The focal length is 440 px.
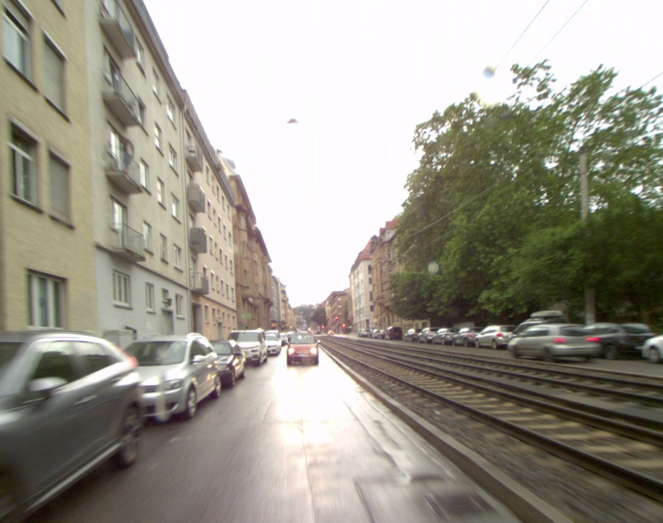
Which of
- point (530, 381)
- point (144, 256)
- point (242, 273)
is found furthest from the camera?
point (242, 273)

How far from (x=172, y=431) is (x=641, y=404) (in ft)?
31.7

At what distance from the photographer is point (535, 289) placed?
2616cm

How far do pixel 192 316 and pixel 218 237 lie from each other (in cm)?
1217

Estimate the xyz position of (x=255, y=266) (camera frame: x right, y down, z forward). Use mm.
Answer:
(-10984, 877, 62707)

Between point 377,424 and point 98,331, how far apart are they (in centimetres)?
1019

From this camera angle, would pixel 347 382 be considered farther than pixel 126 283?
No

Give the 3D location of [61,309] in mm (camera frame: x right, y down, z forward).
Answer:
(-7791, 1362, 12137)

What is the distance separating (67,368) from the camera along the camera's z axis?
413 cm

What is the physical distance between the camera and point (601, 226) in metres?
24.1

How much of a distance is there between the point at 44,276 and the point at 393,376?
39.5 feet

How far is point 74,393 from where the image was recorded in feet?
13.0

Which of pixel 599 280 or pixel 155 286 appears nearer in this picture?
pixel 155 286

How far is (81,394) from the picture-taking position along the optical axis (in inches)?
155

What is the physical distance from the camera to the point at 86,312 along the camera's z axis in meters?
13.1

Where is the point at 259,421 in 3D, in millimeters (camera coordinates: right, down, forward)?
(-1399, 3060, 8015)

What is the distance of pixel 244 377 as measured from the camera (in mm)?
14810

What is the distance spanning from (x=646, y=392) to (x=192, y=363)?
34.2 ft

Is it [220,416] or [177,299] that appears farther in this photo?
[177,299]

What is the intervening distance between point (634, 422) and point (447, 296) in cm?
3506

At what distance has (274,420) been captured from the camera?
797 centimetres

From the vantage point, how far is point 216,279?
34.5 metres

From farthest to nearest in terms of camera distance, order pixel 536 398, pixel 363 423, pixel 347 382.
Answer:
pixel 347 382, pixel 536 398, pixel 363 423
